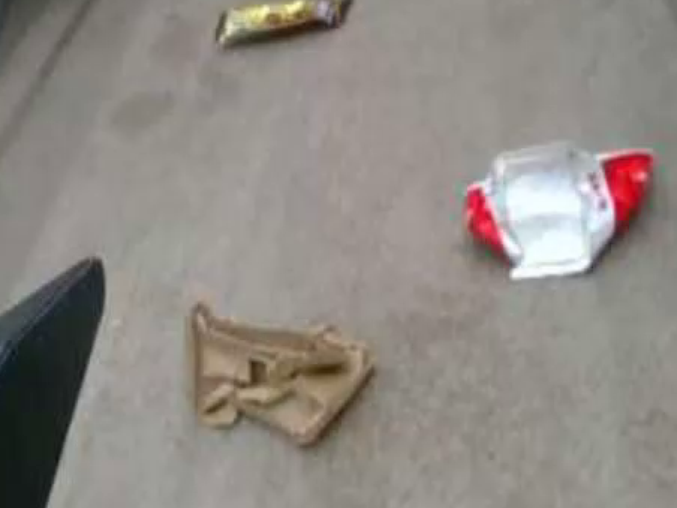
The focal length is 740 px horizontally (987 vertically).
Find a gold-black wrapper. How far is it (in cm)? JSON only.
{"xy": [282, 15], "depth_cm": 105.8}
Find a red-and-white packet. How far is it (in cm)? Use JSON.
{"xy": [559, 207], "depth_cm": 60.6}
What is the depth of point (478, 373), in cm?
56.5
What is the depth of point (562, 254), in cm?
60.0
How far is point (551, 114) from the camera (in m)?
0.738
